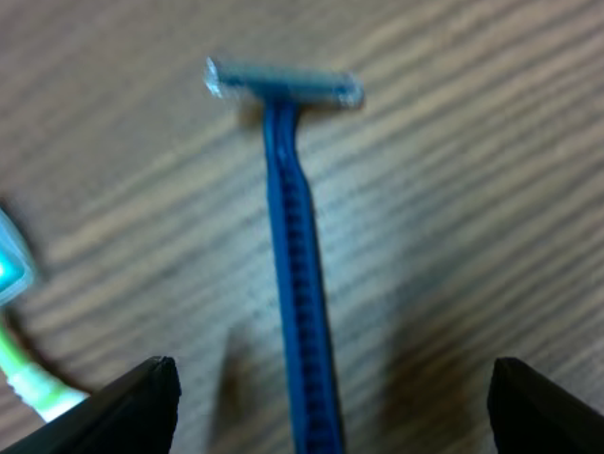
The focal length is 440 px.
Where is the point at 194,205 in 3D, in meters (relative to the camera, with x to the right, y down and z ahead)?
(-0.033, -0.006, 0.137)

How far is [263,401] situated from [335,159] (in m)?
0.07

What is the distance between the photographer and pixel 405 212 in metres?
0.13

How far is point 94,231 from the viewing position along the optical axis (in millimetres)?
140

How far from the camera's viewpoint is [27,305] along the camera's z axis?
0.14 metres

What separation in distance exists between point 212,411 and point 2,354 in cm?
6.1

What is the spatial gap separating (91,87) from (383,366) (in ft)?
0.42

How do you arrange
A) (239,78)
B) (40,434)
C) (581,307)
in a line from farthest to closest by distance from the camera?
(239,78), (581,307), (40,434)

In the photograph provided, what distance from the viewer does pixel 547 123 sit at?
125 millimetres

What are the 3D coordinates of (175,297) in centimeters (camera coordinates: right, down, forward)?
(-3.7, 2.1, 13.3)

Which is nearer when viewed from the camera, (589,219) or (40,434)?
(40,434)

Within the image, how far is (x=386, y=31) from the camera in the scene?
13.7 centimetres

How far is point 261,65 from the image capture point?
141 mm

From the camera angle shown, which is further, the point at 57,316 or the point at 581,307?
the point at 57,316

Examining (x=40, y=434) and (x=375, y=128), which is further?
(x=375, y=128)

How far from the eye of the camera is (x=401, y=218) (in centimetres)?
12.7

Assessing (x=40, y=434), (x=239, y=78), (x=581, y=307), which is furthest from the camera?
(x=239, y=78)

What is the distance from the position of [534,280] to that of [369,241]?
0.05 m

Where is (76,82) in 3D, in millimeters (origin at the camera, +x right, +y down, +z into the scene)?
(-75, -48, 150)

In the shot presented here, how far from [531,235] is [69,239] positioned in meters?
0.14

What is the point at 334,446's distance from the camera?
0.387 ft

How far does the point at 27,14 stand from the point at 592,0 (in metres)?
0.19

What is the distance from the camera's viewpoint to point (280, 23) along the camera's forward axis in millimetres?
143
